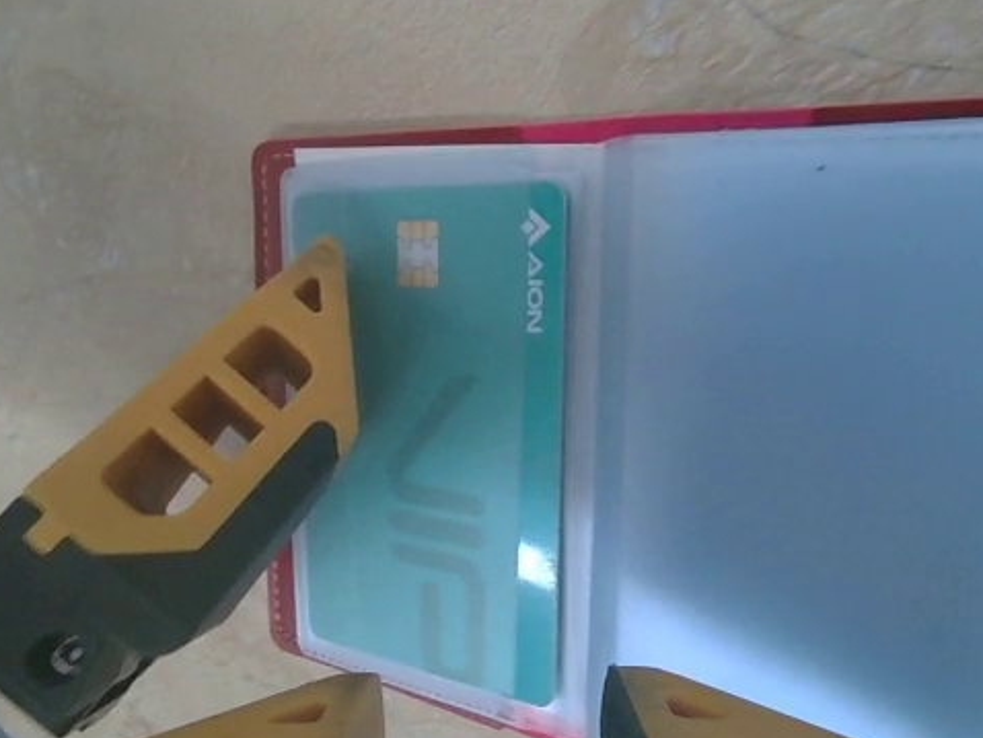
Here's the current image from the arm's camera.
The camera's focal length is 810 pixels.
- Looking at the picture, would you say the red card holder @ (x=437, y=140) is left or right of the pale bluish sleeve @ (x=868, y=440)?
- Left.
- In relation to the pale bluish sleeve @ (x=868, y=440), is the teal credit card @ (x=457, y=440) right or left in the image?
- Left.
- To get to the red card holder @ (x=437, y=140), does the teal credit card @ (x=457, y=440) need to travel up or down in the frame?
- Up.
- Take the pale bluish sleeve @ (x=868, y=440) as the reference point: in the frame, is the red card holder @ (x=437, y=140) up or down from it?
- Up.
